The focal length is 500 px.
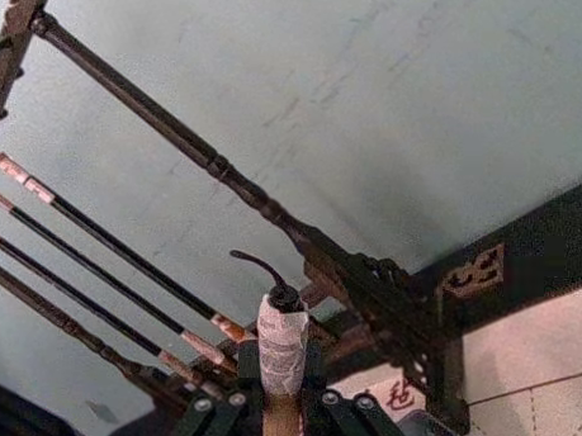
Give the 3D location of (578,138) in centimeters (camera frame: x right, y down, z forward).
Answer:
(18.8, -5.2, 33.5)

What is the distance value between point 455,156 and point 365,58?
9.8 cm

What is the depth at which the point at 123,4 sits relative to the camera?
1.145 ft

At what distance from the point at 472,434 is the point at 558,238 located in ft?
0.446

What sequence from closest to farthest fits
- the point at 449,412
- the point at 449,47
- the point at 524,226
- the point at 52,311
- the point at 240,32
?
1. the point at 449,412
2. the point at 449,47
3. the point at 240,32
4. the point at 524,226
5. the point at 52,311

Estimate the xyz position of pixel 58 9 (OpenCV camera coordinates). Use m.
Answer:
(-0.178, -0.160, 0.364)

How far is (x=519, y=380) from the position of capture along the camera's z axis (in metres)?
0.289

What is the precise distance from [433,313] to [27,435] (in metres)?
0.875

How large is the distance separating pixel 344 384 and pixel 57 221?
34.8 cm

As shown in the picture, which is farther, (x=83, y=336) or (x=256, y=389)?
(x=83, y=336)

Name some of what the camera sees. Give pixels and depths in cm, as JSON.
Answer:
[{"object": "handle", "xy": [280, 423], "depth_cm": 16.1}]

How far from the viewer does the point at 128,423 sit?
861mm

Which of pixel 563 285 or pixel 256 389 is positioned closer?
pixel 256 389

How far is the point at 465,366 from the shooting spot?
0.328 m

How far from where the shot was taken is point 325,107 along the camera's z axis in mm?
365

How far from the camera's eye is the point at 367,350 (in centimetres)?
42.1

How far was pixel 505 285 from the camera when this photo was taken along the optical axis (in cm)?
34.6

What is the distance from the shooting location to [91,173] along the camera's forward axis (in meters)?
0.476
